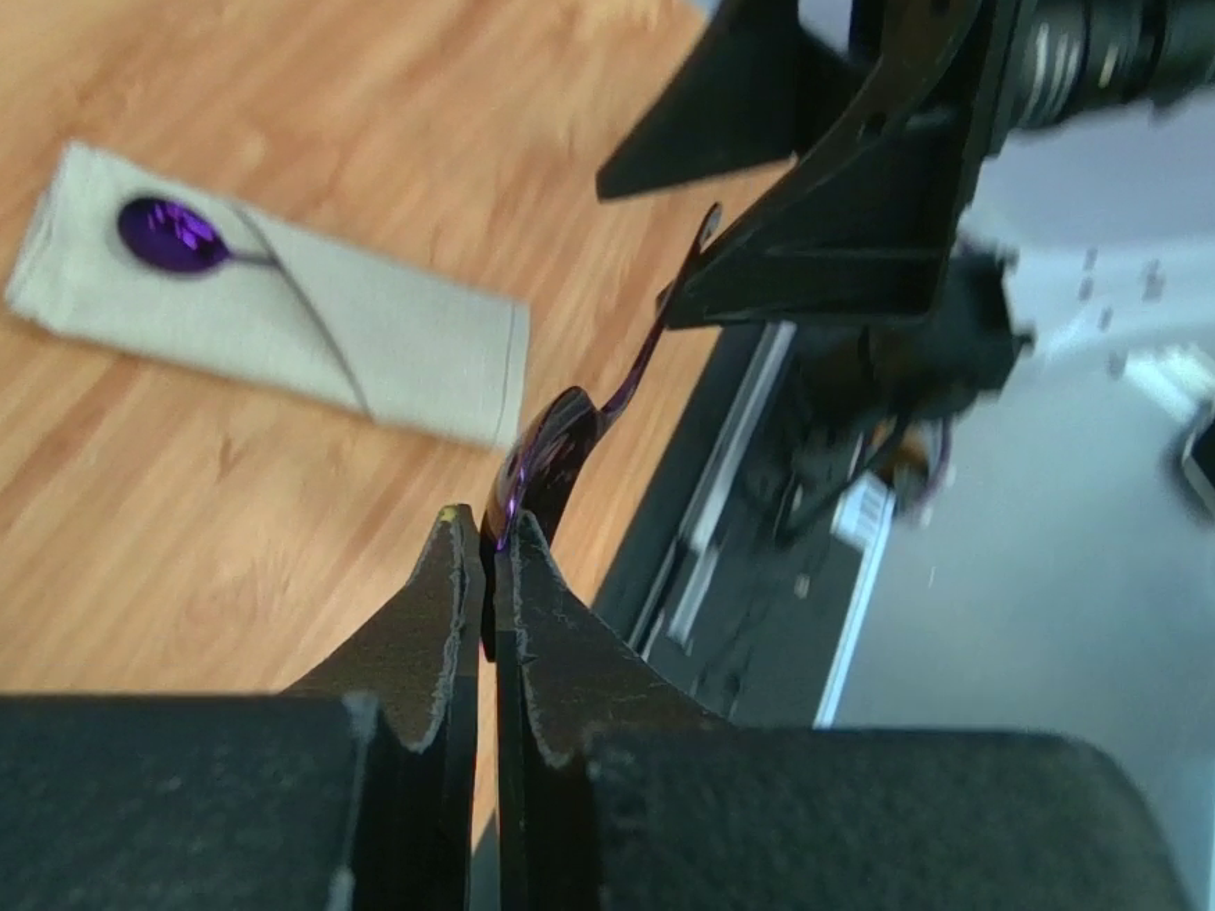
Next, the distance between the cloth seen at (338, 325) and the purple spoon seen at (171, 235).
1: 48 mm
2: 90 mm
2
How long do you think the cloth seen at (338, 325) is?
1: 252 mm
2: 382 mm
1
